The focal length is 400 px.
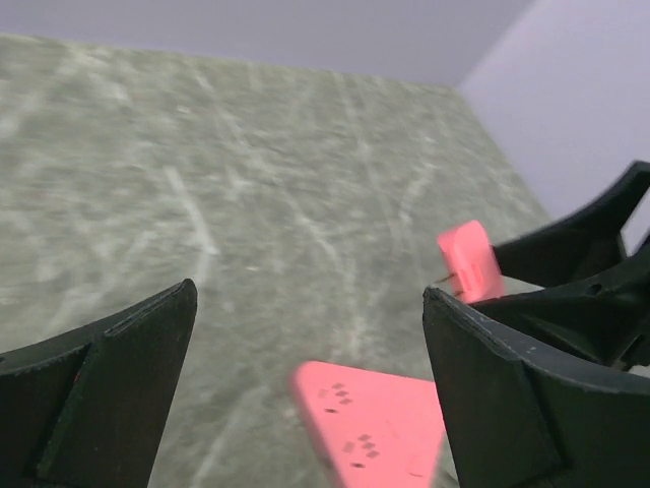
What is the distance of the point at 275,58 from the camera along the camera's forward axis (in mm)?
552

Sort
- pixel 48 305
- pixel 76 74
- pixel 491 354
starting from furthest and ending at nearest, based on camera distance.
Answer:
pixel 76 74 > pixel 48 305 > pixel 491 354

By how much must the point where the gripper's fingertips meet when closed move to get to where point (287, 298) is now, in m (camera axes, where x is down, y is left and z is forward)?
(0.030, 0.027, 0.221)

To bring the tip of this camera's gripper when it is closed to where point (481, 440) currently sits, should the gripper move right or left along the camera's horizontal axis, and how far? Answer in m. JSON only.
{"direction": "right", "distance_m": 0.044}

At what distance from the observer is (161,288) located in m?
0.32

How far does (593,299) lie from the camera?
0.20 m

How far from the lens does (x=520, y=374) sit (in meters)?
0.08

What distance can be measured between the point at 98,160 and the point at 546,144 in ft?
2.40

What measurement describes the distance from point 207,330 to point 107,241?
0.355ft

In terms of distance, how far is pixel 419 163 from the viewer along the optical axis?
0.60 metres

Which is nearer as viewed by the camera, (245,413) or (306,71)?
(245,413)

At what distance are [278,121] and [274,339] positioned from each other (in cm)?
28.0

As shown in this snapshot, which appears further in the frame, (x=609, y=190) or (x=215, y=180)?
(x=215, y=180)

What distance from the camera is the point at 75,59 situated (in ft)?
1.29

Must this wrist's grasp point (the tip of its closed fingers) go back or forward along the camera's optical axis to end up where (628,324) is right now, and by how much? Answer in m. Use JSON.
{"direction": "forward", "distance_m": 0.053}

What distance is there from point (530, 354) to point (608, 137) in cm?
74.4

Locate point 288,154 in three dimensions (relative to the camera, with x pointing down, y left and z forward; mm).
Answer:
(-110, 41, 473)

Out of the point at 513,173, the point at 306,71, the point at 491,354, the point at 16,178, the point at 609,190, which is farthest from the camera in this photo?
the point at 513,173

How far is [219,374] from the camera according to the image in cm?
30.6

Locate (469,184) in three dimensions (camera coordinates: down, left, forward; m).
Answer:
(-0.101, -0.237, 0.643)

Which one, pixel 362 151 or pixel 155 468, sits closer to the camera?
pixel 155 468

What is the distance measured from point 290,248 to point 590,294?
26.2cm

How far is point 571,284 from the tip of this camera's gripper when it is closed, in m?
0.16

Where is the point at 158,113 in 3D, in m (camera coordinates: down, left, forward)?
(-0.138, 0.171, 0.410)

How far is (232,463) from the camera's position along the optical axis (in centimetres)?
27.9

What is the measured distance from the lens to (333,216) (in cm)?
45.5

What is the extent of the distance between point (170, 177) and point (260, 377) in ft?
0.67
